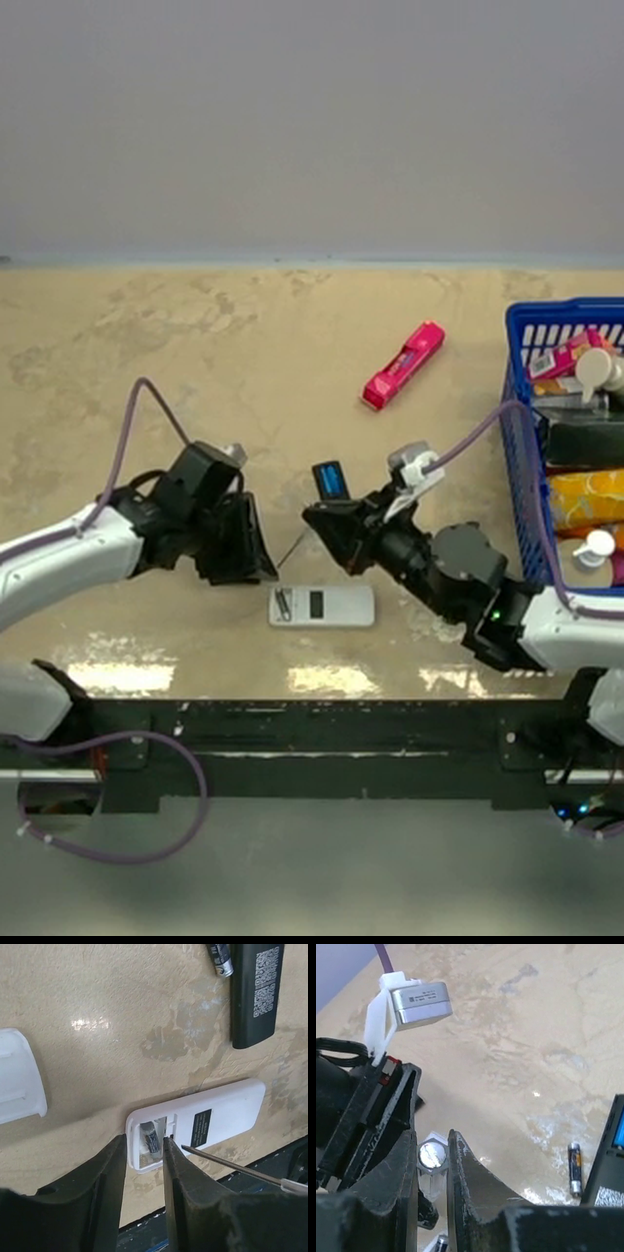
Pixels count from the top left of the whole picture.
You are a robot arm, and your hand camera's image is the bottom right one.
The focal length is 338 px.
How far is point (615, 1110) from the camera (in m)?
0.28
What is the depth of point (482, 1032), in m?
0.41
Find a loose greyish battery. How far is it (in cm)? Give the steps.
Pixel: (574, 1168)
Edge pixels: (574, 1142), (576, 1196)
Apparent size = sqrt((576 - 574)**2 + (1196 - 1142)**2) = 54 px
Physical size ~ 4.4 cm
Depth = focal length * physical size / apparent size = 338 * 4.4 / 54 = 27.5 cm
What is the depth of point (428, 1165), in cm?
11.8
